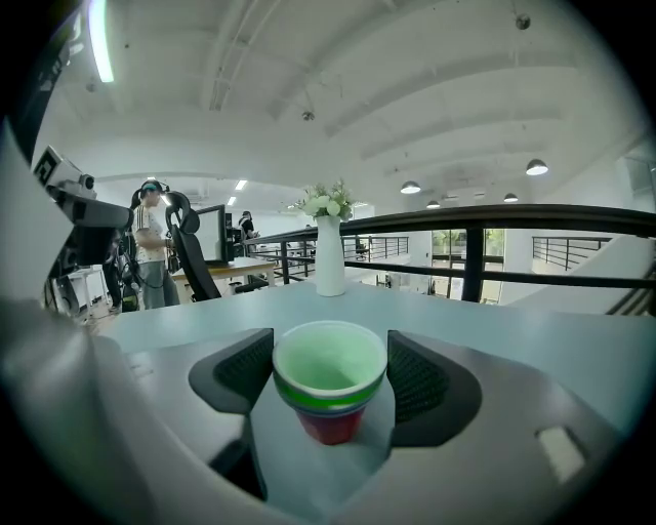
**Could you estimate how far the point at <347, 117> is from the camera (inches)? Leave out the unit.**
108.5

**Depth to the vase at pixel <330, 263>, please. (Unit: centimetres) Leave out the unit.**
46.2

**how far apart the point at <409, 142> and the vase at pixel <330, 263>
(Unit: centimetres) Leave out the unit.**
473.8

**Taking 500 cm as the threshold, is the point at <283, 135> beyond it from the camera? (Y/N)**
N.

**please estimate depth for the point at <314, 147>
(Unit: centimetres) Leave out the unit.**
337.1

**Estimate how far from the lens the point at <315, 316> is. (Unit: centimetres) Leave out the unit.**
34.3

